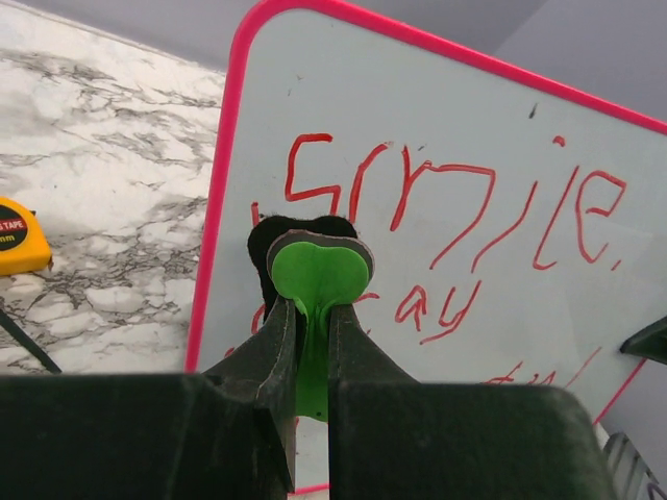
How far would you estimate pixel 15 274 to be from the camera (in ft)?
0.902

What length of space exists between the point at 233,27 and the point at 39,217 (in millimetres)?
380

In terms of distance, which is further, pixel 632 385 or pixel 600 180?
pixel 632 385

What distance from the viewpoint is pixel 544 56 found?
79.0 cm

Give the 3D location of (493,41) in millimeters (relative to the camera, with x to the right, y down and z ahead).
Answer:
(318, -433, 818)

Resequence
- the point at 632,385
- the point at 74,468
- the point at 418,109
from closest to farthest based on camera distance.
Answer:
the point at 74,468 < the point at 418,109 < the point at 632,385

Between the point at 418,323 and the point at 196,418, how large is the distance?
224 mm

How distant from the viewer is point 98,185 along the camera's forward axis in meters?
0.354

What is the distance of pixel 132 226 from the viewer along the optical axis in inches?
13.88

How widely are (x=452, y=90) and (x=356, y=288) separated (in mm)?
117

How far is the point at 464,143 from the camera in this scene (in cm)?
20.5

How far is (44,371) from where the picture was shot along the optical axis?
0.836 ft

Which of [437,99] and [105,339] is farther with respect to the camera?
[105,339]

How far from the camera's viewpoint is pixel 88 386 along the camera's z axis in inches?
1.33

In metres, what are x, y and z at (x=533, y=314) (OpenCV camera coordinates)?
(0.141, 0.042, 0.290)

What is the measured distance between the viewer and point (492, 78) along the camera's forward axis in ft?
0.631

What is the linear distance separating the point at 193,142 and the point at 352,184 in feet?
1.079
